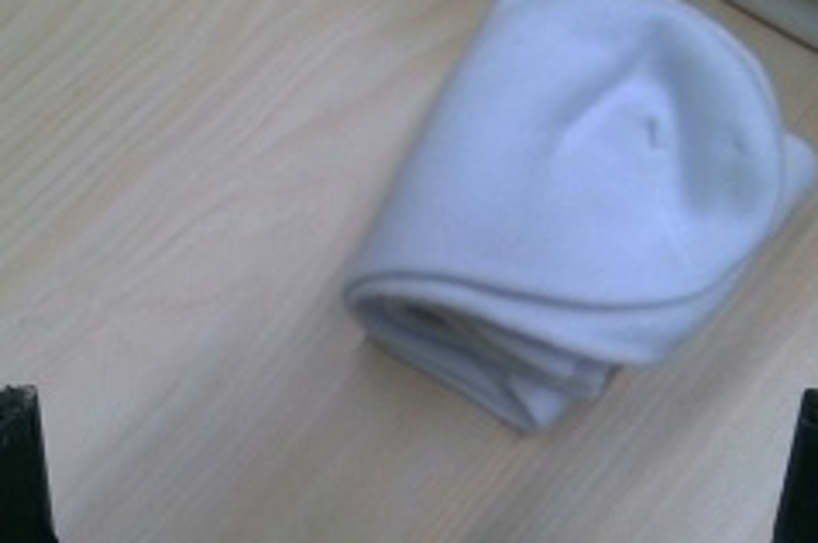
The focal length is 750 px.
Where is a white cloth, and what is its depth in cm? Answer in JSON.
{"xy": [610, 170], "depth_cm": 15.4}
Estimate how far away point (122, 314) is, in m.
0.19
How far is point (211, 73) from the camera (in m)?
0.22
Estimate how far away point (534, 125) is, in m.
0.15
